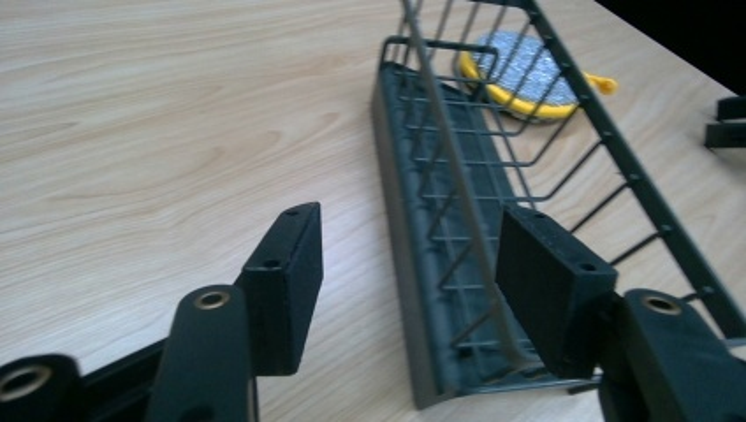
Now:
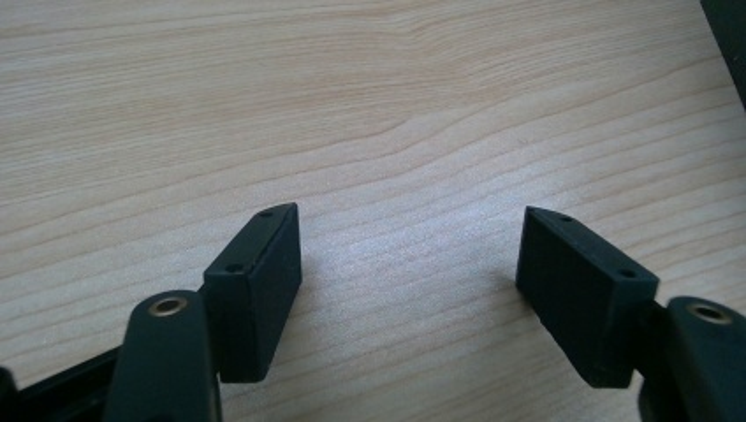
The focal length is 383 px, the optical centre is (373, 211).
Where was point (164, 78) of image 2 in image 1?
out of view
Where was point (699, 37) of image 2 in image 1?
[375, 199]
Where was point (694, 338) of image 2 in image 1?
on the gripper
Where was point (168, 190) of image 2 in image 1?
out of view
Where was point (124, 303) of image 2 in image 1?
out of view
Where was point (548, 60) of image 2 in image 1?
hidden
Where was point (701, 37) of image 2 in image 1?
[376, 199]
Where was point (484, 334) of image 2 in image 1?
out of view
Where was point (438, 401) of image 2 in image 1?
out of view
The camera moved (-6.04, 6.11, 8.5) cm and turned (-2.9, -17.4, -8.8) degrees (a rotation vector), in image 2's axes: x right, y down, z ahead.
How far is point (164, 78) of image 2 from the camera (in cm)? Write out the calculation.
Same point in image 1: out of view, so can't triangulate
Estimated depth ≈ 14.7 cm
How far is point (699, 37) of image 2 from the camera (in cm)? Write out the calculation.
Same point in image 1: (375, 199)
Lens distortion: small
With the camera's turn undone = (375, 199) rotated by (2.9, 17.4, 8.8) degrees = (498, 188)
Disparity in x = 498 − 699 = -201 px
Pixels from centre = 498 − 373 = 125 px
Depth = (focal length × move right − pixels from centre × move ahead) ÷ disparity = (383 × (-6.04) − 125 × 8.5) ÷ (-201) = (-2313.32 − 1062.5) ÷ (-201) = -3375.82 ÷ (-201) = 16.8 cm
